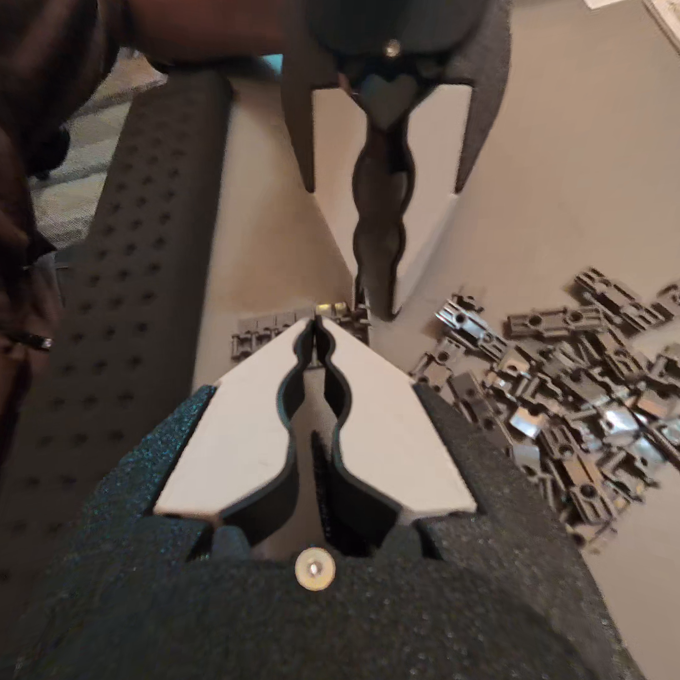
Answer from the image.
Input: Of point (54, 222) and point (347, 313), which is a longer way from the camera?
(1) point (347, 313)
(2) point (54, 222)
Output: 2
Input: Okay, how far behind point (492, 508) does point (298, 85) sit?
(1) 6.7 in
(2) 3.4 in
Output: 2
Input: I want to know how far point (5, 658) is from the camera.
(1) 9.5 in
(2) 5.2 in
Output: 2
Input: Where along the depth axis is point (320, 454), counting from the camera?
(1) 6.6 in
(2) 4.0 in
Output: 1
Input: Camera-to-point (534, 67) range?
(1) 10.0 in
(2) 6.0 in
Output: 1
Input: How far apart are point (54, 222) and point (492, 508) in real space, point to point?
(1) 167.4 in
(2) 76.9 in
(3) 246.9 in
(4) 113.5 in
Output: 2
